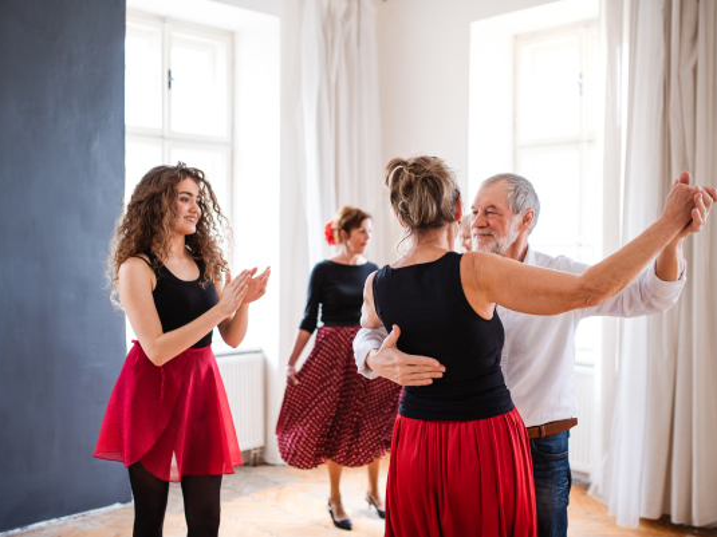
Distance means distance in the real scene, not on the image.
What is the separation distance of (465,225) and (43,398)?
246cm

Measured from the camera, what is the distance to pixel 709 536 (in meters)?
3.19

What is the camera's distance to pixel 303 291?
4.55 m

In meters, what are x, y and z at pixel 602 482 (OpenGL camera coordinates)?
(1.41, -1.24, -3.54)

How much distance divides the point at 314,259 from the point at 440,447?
312 cm

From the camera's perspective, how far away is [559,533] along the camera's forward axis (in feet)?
6.06

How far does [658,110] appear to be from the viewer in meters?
3.28

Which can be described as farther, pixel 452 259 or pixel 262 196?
pixel 262 196

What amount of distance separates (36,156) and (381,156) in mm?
2530

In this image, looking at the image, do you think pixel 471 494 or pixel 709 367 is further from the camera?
pixel 709 367

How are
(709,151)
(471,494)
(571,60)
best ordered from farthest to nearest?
1. (571,60)
2. (709,151)
3. (471,494)

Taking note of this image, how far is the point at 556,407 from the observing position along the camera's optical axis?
6.02 feet

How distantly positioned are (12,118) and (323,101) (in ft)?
6.65

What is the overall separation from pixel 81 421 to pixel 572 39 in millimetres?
4030

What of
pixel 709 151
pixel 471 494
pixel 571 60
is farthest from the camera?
pixel 571 60

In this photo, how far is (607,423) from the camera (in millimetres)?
3533

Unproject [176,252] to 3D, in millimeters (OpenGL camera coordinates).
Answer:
(-679, 60, -2329)

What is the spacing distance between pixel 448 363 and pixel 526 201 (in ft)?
2.41

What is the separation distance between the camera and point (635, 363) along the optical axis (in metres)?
3.32

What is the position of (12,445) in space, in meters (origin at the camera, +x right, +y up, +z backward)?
(-1.83, -0.93, -3.32)

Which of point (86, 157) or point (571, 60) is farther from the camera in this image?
point (571, 60)

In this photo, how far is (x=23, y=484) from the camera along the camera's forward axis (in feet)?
11.0

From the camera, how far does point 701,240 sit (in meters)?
3.17
